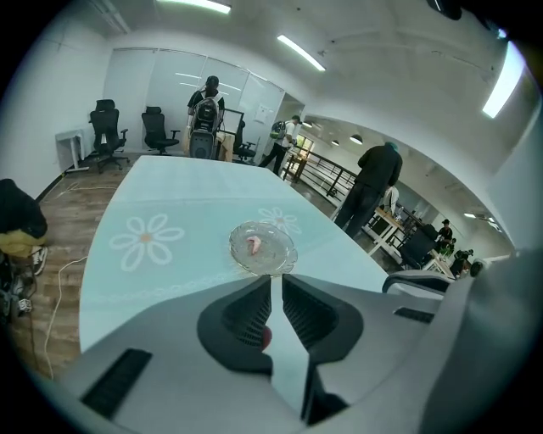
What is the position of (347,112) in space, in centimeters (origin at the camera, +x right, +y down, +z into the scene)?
(191.6, -262.4, 246.5)

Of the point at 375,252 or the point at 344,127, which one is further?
the point at 344,127

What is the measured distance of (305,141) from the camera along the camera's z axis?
458.1 cm

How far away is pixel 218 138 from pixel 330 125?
12.281 ft

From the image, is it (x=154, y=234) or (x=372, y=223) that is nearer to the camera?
(x=154, y=234)

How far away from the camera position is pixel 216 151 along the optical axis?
7.790 feet

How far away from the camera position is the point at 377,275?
0.36 meters

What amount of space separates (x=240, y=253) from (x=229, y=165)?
0.59 metres

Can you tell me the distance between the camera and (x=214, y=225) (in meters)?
0.31

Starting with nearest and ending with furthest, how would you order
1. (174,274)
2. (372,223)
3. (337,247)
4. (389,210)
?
(174,274) < (337,247) < (389,210) < (372,223)

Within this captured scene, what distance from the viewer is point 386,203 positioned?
1.56 meters

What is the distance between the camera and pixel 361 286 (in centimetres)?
30.2

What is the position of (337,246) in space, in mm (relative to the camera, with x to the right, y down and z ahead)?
(232, 111, 423)

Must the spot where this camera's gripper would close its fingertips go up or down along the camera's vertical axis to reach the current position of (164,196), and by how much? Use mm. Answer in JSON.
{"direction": "up", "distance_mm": 110}

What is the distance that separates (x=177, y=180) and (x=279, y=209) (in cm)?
39.3

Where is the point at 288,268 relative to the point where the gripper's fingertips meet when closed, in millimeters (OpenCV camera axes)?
(31, 68, 170)

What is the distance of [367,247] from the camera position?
219.9 cm

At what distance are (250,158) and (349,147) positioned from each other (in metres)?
3.29

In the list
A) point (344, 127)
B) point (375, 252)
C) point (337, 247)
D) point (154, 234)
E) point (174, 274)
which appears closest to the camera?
point (174, 274)

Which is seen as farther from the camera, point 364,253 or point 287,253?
point 364,253

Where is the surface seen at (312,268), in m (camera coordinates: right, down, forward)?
(0.103, 0.135, 0.305)

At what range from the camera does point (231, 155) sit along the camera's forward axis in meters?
2.50

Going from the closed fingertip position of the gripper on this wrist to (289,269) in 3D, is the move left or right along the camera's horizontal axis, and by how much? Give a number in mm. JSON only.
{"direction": "right", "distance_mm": 32}

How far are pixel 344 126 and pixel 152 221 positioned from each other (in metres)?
4.57

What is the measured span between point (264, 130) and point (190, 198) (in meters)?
3.73

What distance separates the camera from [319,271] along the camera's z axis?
303 mm

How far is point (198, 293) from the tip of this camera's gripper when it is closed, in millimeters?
161
